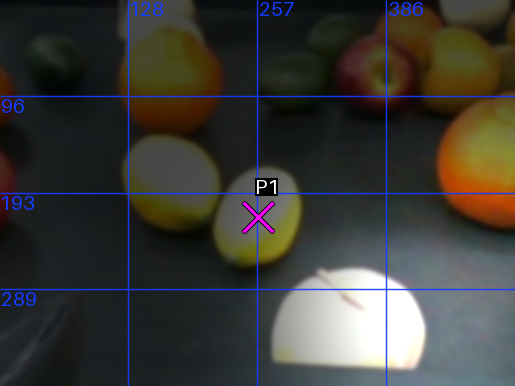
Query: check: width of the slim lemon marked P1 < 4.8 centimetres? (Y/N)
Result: N
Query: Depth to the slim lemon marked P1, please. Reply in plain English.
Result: The depth of the slim lemon marked P1 is 45.4 centimetres.
